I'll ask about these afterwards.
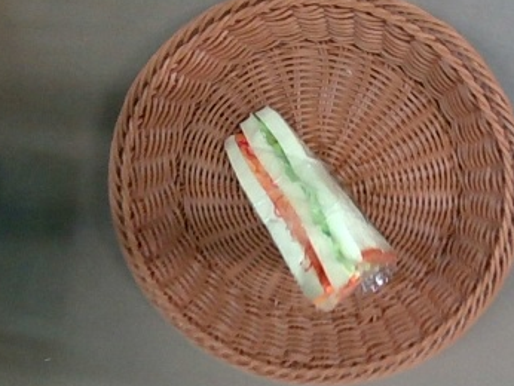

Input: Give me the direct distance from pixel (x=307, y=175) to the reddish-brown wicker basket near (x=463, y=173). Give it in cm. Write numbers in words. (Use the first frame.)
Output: Thirteen centimetres
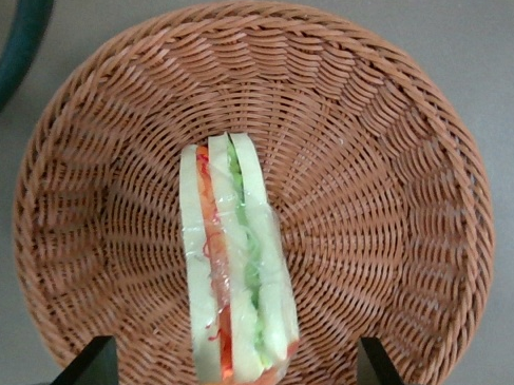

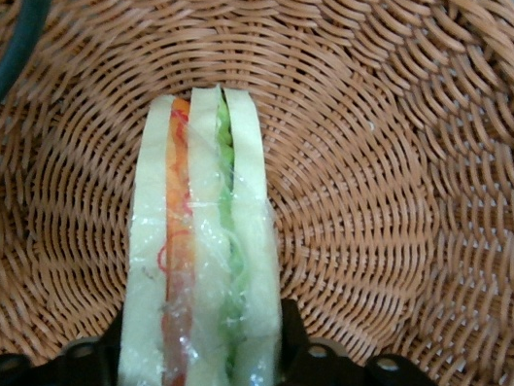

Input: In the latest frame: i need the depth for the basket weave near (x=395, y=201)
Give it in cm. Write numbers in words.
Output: Nineteen centimetres
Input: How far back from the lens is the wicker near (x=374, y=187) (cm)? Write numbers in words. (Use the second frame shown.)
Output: Twenty-eight centimetres
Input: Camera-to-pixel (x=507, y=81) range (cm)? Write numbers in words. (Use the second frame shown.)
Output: Twenty-seven centimetres
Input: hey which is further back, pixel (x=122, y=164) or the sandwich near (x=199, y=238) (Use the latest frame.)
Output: Pixel (x=122, y=164)
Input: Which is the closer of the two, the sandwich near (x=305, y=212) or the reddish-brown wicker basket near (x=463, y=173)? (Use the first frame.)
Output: The sandwich
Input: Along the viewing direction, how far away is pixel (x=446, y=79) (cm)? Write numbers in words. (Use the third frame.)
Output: Sixteen centimetres
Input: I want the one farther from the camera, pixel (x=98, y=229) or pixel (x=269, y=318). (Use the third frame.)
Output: Pixel (x=98, y=229)
